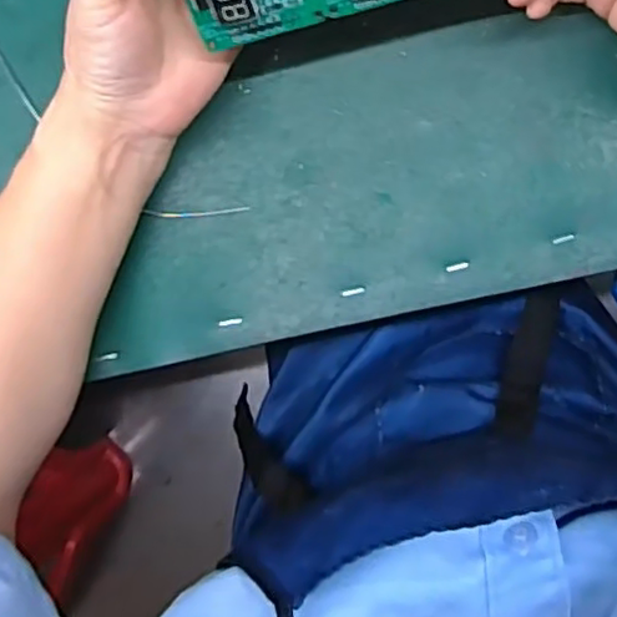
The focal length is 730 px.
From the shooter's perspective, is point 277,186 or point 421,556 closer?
point 421,556

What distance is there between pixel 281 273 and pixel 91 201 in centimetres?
8.8

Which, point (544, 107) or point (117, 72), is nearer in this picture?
point (117, 72)

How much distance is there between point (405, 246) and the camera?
1.113 ft

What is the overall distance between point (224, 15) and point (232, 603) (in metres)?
0.219

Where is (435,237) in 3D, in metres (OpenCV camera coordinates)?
(0.060, -0.034, 0.338)

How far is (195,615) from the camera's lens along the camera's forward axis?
0.295 metres

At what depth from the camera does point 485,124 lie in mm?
327

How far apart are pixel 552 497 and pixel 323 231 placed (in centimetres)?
15.3

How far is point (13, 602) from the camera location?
307 millimetres

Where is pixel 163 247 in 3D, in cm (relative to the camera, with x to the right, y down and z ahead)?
(-6.5, -3.0, 34.8)

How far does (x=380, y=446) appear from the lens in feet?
1.521

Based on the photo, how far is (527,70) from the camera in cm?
32.1

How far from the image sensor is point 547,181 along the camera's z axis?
326 millimetres

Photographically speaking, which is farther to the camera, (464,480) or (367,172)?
(367,172)

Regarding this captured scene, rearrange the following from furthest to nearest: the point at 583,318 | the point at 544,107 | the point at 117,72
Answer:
the point at 583,318 > the point at 544,107 > the point at 117,72

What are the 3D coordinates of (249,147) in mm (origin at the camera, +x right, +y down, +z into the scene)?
(-27, -76, 341)

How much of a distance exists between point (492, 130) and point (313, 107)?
85mm

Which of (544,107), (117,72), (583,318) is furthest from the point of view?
(583,318)

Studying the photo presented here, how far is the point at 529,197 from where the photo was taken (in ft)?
1.076

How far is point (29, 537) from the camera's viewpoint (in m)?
0.960

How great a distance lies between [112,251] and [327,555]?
150 mm

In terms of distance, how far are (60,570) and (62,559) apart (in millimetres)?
12
